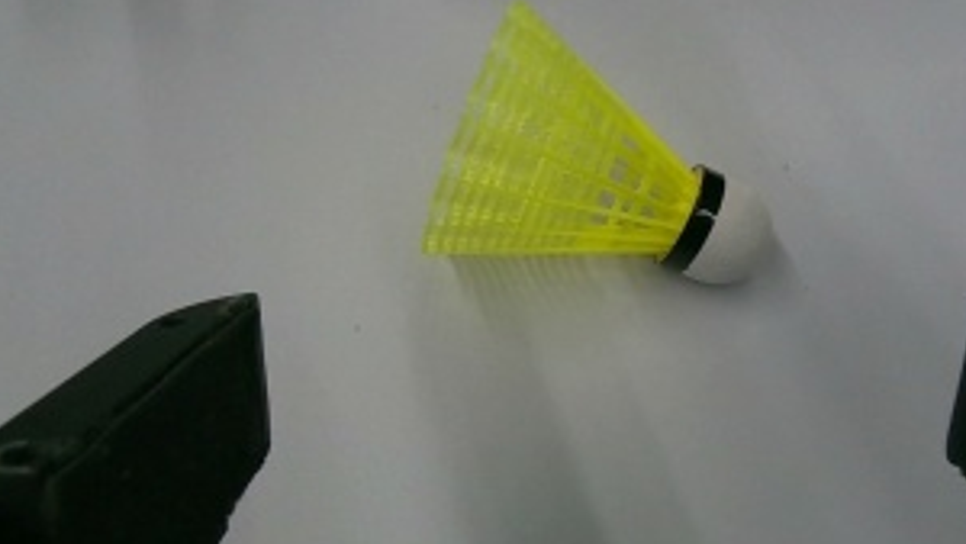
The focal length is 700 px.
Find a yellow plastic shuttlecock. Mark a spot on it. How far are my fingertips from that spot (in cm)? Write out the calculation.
Where the fingertips would meet: pixel (592, 304), depth ≈ 11.2 cm
Yellow plastic shuttlecock: pixel (565, 181), depth ≈ 15.4 cm
Ahead = object depth - fingertip depth = 15.4 - 11.2 = 4.2 cm
Right of the fingertips ≈ -0.3 cm
Down from the fingertips ≈ -2.4 cm
Total distance = √(ahead² + right² + down²) = √(4.2² + (-0.3)² + (-2.4)²) = 4.8 cm
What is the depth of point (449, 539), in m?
0.156
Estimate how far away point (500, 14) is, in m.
0.229
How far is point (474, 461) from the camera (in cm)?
16.3
